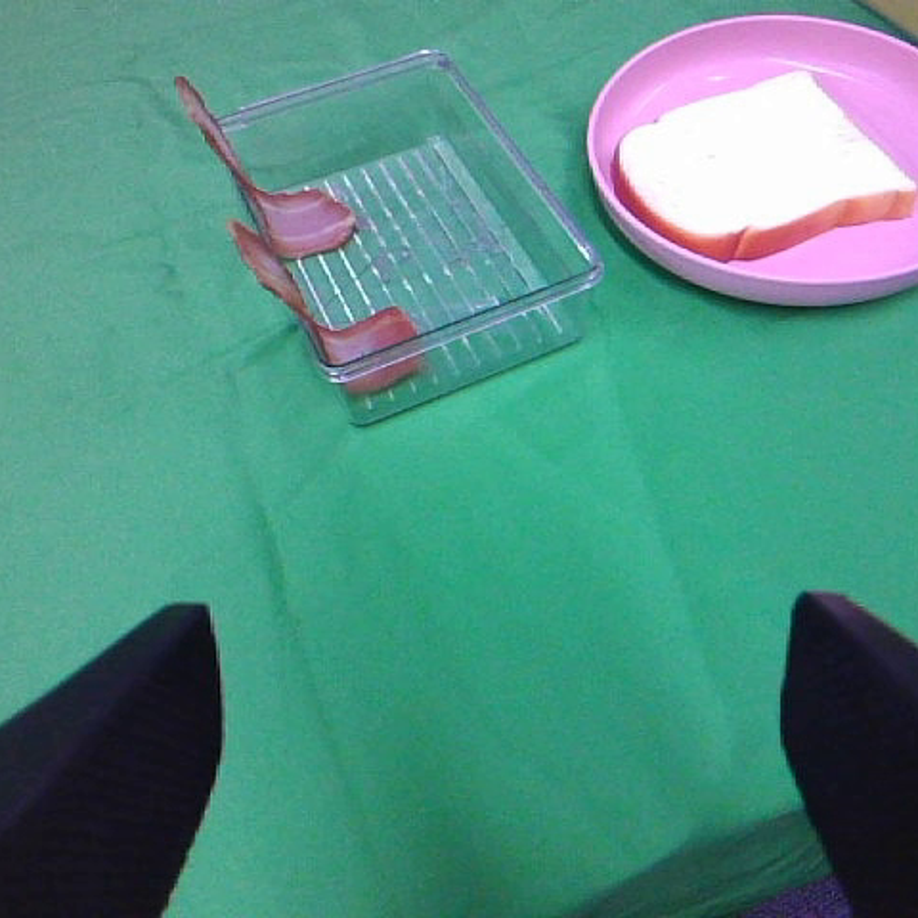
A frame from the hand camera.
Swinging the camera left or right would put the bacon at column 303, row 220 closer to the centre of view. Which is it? left
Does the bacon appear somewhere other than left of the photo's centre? no
